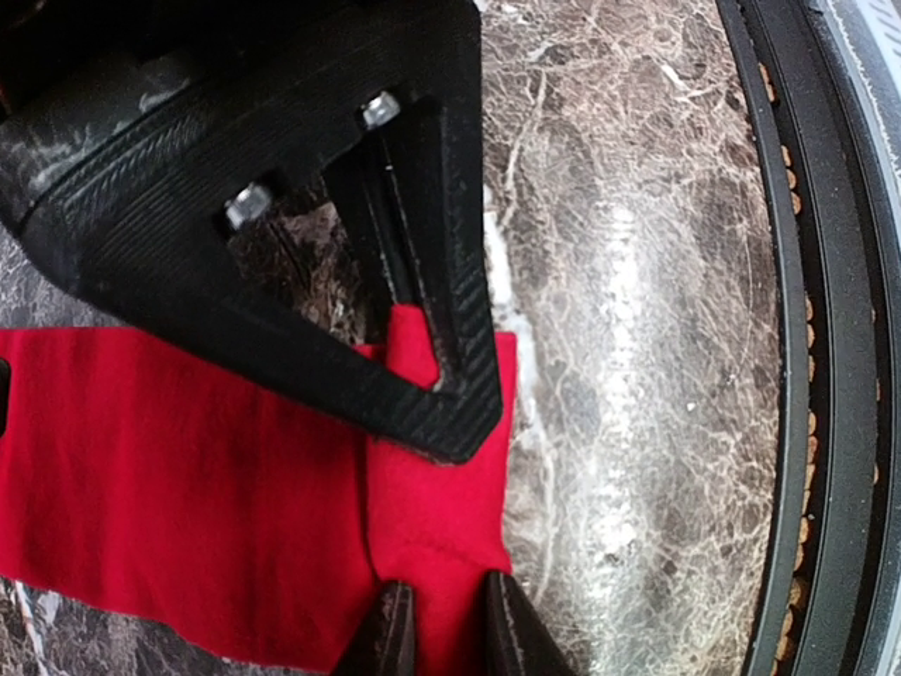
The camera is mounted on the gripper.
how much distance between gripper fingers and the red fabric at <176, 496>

0.069 meters.

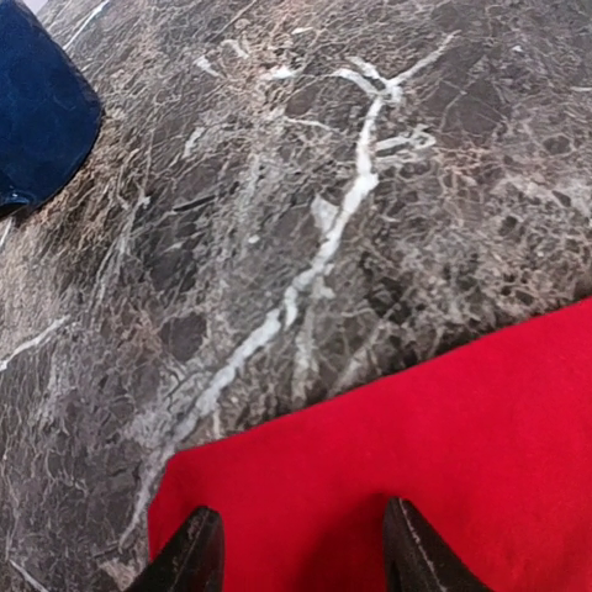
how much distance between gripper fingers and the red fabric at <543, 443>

0.062 meters.

